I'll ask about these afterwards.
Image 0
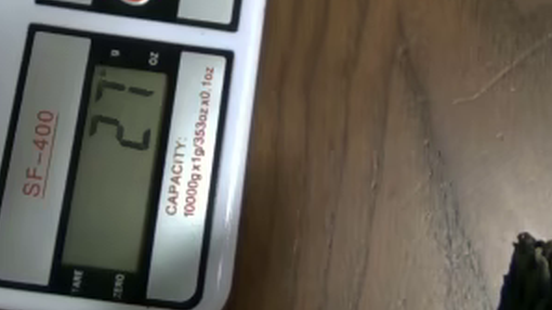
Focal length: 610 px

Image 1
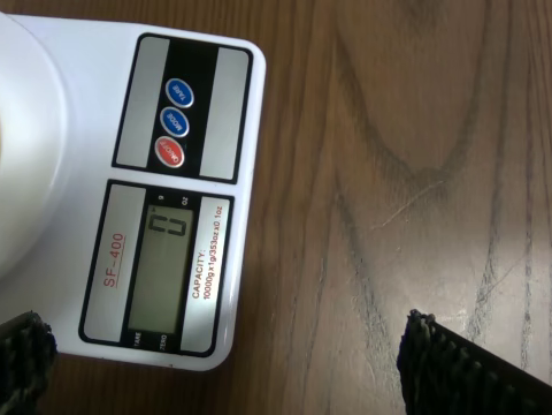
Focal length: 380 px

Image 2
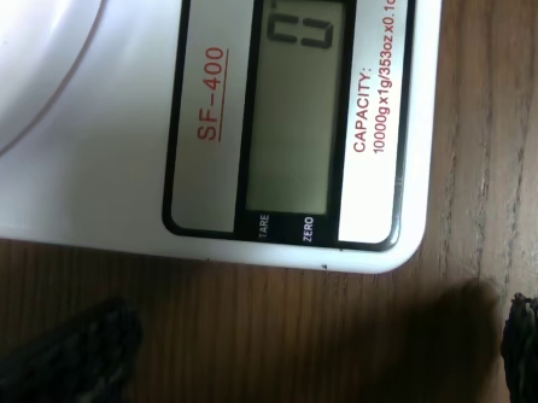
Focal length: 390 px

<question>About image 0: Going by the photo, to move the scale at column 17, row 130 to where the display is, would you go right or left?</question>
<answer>right</answer>
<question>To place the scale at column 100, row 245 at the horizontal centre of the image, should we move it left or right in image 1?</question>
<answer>right</answer>
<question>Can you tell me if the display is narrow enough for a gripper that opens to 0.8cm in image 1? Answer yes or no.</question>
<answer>no</answer>
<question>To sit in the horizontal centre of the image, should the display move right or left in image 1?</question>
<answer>right</answer>
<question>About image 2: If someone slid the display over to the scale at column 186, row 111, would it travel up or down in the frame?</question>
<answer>down</answer>
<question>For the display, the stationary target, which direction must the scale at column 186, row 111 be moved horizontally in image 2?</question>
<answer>right</answer>
